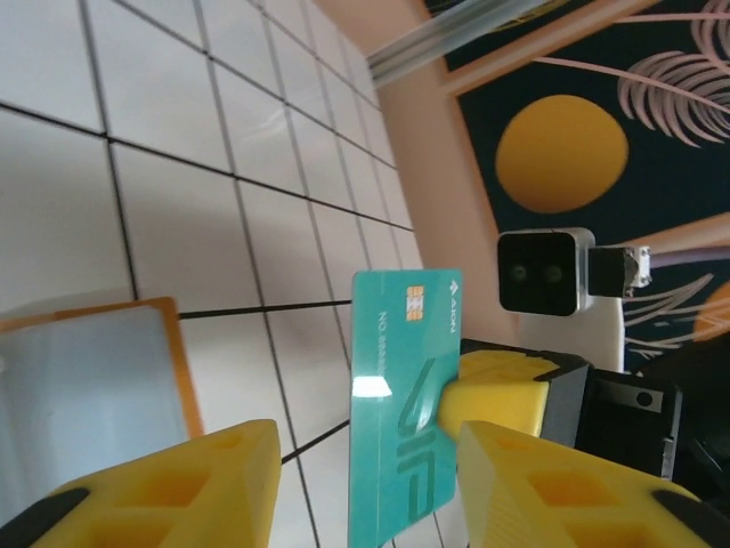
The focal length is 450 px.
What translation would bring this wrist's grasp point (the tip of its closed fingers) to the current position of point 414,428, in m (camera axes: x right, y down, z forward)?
(0.016, 0.016, 0.054)

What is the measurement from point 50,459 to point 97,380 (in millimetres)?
32

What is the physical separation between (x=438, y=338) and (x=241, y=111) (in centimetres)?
28.6

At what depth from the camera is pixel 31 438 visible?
160 millimetres

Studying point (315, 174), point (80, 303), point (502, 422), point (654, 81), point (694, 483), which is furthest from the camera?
point (654, 81)

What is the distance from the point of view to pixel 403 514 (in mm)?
145

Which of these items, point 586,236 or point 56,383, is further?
point 586,236

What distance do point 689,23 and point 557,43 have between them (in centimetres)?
16.6

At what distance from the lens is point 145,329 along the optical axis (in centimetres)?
21.0

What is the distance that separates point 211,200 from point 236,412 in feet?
0.452

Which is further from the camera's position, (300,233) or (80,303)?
(300,233)

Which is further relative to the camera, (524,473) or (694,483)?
(694,483)

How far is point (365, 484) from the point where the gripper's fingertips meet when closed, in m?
0.048

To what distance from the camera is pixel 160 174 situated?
0.266 meters

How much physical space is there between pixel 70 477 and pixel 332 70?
534 mm

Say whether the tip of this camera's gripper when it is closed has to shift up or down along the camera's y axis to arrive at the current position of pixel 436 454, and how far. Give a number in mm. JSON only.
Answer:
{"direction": "down", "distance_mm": 28}

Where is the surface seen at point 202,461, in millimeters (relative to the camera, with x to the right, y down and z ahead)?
(-26, 30, 73)

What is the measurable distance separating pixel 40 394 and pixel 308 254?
0.247 metres

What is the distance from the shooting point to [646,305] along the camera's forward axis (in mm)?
619

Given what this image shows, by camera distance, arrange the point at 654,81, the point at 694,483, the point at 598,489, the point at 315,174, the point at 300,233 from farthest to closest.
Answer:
the point at 654,81 > the point at 315,174 > the point at 300,233 > the point at 694,483 > the point at 598,489

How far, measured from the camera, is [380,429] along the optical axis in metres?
0.136

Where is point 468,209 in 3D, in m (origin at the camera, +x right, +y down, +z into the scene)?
(0.169, -0.107, 0.723)

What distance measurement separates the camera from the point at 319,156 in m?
0.467

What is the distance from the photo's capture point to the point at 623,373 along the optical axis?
202mm

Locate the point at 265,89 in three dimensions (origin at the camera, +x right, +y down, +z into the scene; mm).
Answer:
(-88, -169, 406)

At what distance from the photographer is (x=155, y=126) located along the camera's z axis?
274 mm

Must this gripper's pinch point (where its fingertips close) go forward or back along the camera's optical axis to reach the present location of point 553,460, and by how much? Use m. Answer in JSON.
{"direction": "back", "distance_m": 0.021}
